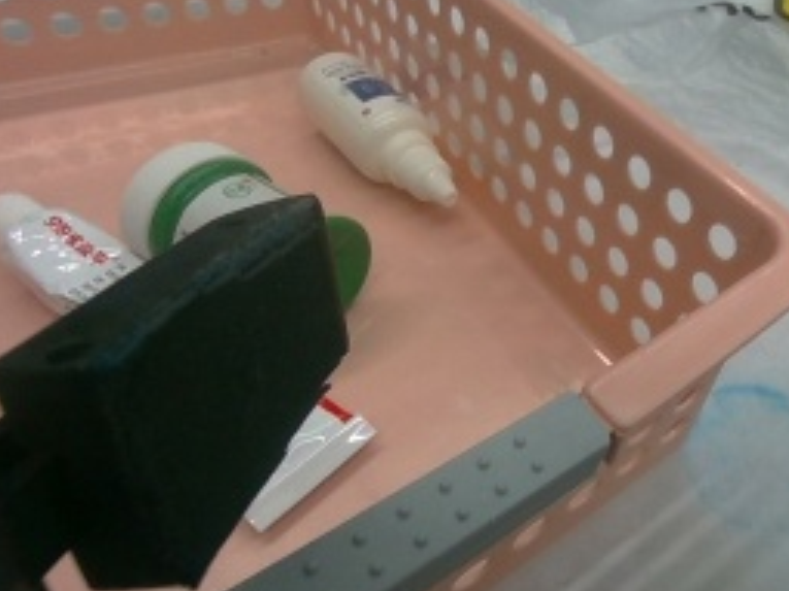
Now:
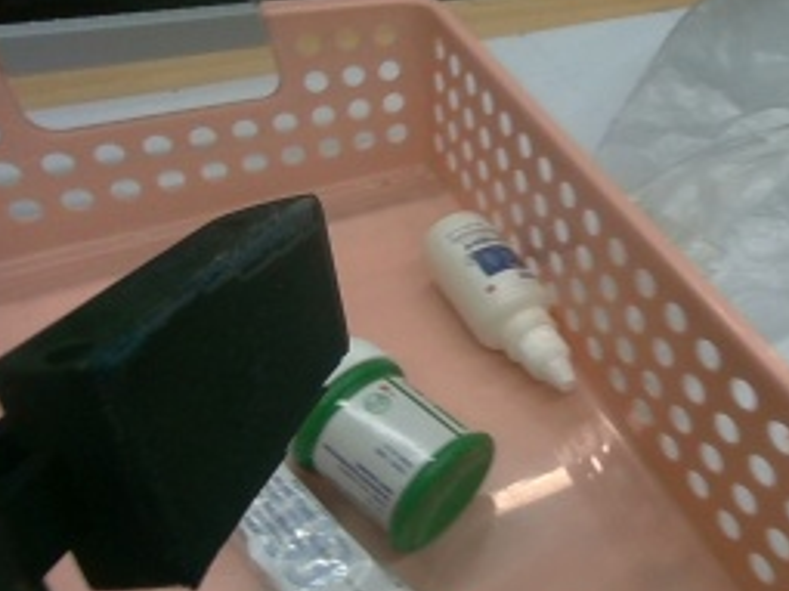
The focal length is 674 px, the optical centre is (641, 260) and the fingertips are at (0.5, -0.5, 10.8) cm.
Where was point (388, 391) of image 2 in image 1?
[249, 183]
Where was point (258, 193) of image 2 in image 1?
[119, 54]
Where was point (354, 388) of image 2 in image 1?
[211, 179]
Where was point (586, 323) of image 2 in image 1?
[467, 141]
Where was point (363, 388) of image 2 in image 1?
[222, 179]
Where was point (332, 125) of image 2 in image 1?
out of view
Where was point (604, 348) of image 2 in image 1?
[486, 159]
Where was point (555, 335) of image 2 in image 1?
[434, 154]
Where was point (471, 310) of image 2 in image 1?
[349, 139]
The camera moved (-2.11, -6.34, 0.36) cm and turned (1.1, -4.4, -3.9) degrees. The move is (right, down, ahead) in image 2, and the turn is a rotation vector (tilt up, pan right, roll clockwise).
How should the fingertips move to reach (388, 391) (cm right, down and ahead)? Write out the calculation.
Same point in image 1: (249, 183)
Lens distortion: small
With the camera's turn undone = (249, 183) rotated by (-1.1, 4.4, 3.9) degrees = (322, 175)
Parallax in y = 175 - 391 = -216 px
Pixels from centre = 175 - 260 = -85 px
Depth = (focal length · move down - pixels from centre · move ahead) / parallax = (674 · (-6.34) - (-85) · 0.36) / (-216) = (-4273.16 - (-30.6)) / (-216) = -4242.56 / (-216) = 19.6 cm
Right of the camera = (x - centre x) · depth / focal length = (388 - 641) · 19.6 / 674 = -7.4 cm
Down from the camera = (y - centre y) · depth / focal length = (391 - 260) · 19.6 / 674 = 3.8 cm
From the fingertips = (right, down, depth) - fingertips = (-7.4, 3.8, 19.6) - (0.5, -0.5, 10.8) = (-7.9, 4.3, 8.8) cm
Would closing now pinch that exact spot? no
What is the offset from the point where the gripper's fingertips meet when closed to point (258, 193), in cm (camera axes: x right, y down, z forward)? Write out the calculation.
Same point in image 1: (119, 54)
Lens distortion: small
With the camera's turn undone = (119, 54) rotated by (-1.1, 4.4, 3.9) degrees = (214, 47)
Parallax in y = 47 - 193 = -146 px
Pixels from centre = 47 - 260 = -213 px
Depth = (focal length · move down - pixels from centre · move ahead) / parallax = (674 · (-6.34) - (-213) · 0.36) / (-146) = (-4273.16 - (-76.68)) / (-146) = -4196.48 / (-146) = 28.7 cm
Right of the camera ≈ -16.5 cm
Down from the camera ≈ -2.9 cm
From the fingertips = (right, down, depth) - fingertips = (-16.5, -2.9, 28.7) - (0.5, -0.5, 10.8) = (-17.0, -2.4, 17.9) cm
Would closing now pinch that exact spot? no
